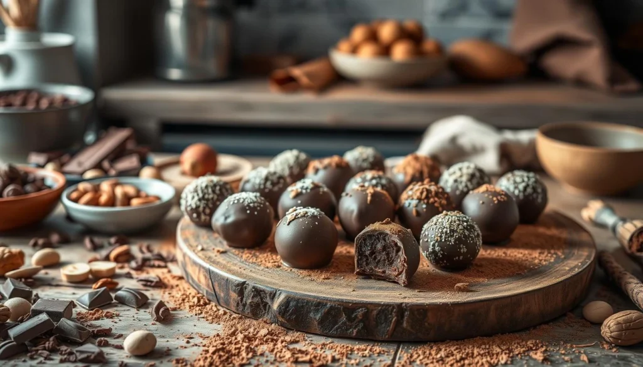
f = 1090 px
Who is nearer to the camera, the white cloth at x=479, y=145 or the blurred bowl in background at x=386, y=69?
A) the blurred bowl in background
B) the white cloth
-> B) the white cloth
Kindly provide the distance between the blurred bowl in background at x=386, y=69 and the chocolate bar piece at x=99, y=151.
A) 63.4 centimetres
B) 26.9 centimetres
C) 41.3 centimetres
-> C) 41.3 centimetres
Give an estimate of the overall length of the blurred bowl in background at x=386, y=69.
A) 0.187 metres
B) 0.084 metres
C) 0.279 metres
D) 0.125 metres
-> D) 0.125 metres
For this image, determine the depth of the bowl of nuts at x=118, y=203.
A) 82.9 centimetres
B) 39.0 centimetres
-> A) 82.9 centimetres
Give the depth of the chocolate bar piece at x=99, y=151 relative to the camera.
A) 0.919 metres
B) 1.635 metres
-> A) 0.919 metres
